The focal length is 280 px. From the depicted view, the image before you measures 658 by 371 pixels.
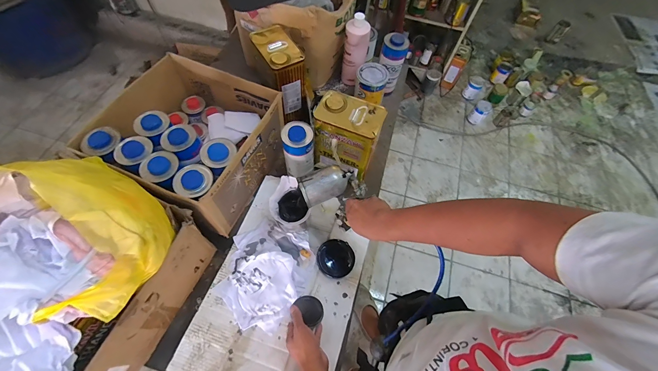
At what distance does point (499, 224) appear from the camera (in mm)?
375

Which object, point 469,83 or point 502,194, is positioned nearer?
point 502,194

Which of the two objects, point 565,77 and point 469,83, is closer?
point 469,83

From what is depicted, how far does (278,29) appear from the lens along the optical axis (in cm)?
83.8

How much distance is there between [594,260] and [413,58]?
1.990m

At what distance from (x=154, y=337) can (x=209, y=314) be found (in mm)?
116

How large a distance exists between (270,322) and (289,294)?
7.6 centimetres

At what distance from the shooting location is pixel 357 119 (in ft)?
2.250

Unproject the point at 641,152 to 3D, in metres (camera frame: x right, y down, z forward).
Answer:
(2.179, -0.233, 1.954)

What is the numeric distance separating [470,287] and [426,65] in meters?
1.440

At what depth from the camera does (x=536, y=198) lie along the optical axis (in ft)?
5.648

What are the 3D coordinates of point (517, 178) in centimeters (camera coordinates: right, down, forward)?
(116.0, -4.1, 172.8)

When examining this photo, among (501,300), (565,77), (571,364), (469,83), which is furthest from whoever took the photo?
(565,77)

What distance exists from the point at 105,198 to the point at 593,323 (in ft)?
2.069

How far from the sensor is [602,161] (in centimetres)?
188.9

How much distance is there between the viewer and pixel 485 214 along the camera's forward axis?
38.8cm

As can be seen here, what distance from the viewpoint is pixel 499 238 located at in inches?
14.94

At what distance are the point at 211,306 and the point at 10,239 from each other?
1.277 feet

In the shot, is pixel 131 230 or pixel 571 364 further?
pixel 131 230

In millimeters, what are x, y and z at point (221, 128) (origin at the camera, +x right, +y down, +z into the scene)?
(-300, -159, 783)

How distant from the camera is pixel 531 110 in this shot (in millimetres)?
2026

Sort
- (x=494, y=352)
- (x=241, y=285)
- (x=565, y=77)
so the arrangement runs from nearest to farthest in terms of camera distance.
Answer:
(x=494, y=352) → (x=241, y=285) → (x=565, y=77)

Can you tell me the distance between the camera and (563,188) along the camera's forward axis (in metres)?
1.770
